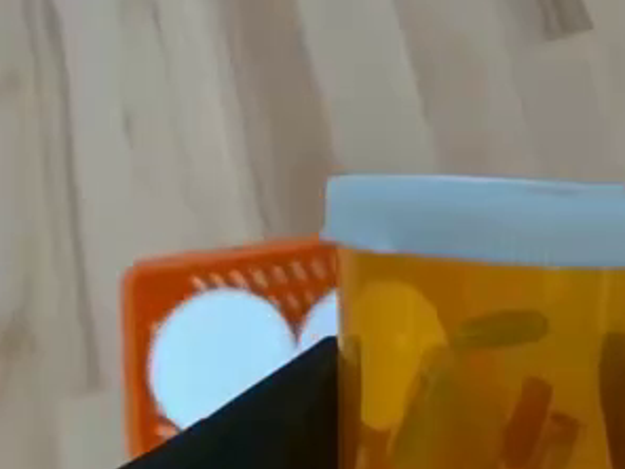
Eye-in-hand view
### How far from the camera would you say the spot at pixel x=355, y=28 is (mm)? Tell me briefly.
Depth: 323 millimeters.

### how far between the spot at pixel x=212, y=374 and the spot at pixel x=226, y=364
Measure in mm. Tell me briefly.
Somewhere around 5 millimeters.

### Would you say the spot at pixel x=332, y=465 or the spot at pixel x=495, y=157 is farther from the camera? Tell me briefly.
the spot at pixel x=495, y=157

